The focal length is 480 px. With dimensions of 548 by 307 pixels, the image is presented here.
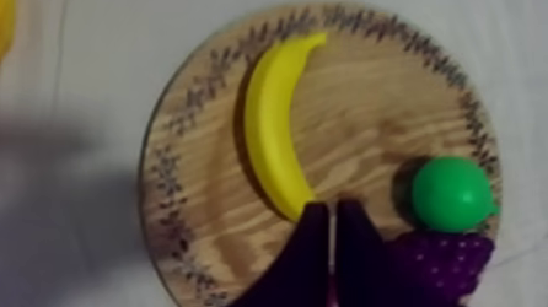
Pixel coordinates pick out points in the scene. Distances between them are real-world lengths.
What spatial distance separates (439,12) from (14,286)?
1.514ft

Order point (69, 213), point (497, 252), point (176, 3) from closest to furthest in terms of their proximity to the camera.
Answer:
point (69, 213), point (176, 3), point (497, 252)

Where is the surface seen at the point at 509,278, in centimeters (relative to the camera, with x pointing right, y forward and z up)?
(23.5, 42.9, -13.0)

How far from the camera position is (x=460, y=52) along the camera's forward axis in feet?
1.452

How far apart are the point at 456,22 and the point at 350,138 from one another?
17.5 cm

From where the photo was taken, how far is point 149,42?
0.370 m

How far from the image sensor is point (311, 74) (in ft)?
1.297

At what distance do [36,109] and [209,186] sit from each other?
153 mm

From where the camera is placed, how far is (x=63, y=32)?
35.3 cm

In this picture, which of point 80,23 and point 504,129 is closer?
point 80,23

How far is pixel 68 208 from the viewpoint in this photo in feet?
1.125

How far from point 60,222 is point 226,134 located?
150 mm

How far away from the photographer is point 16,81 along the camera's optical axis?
0.340 m

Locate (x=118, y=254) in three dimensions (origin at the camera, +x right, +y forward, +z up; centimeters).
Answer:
(-12.1, 34.9, -7.9)

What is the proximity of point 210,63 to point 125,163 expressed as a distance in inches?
4.05

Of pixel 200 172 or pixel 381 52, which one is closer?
pixel 200 172

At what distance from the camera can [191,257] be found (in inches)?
13.98

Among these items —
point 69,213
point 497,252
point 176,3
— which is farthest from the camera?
point 497,252

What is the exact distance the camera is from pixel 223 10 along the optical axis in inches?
15.24

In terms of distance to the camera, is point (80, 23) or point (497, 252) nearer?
point (80, 23)

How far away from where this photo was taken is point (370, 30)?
0.406 metres

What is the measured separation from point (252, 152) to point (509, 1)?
34.8 cm

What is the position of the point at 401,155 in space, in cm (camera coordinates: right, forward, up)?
(11.2, 41.1, -0.2)
